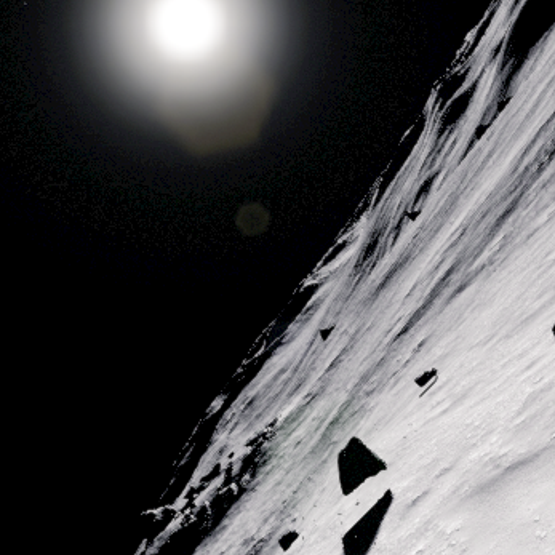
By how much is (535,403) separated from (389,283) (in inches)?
1503

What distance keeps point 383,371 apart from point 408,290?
10.2 metres

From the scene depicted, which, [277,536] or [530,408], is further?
[277,536]

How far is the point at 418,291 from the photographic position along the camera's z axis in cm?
2747

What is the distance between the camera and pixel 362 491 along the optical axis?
7.86 m

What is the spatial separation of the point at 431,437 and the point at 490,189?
22.4 m

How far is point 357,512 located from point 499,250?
40.4 feet

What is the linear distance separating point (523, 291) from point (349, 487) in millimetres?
6724

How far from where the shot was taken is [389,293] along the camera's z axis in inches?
1527

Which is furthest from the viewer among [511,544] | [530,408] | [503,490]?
[530,408]

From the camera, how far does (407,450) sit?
7.57m

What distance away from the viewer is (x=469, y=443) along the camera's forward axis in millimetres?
5437

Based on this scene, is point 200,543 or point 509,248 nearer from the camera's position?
point 509,248

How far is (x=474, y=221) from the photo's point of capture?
25.3 meters

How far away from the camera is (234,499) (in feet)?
122

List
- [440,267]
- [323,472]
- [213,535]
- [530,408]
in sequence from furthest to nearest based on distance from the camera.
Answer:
1. [213,535]
2. [440,267]
3. [323,472]
4. [530,408]

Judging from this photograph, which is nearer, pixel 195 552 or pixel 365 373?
pixel 365 373

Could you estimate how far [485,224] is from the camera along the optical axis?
880 inches

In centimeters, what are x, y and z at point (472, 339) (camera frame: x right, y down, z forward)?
(446, 142, 1180)

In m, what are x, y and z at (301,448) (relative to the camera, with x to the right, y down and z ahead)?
(1.39, 9.84, 29.59)

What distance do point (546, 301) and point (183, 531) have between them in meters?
36.6

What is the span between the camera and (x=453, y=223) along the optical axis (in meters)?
31.2

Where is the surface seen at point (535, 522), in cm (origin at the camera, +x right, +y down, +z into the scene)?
(158, 150, 318)
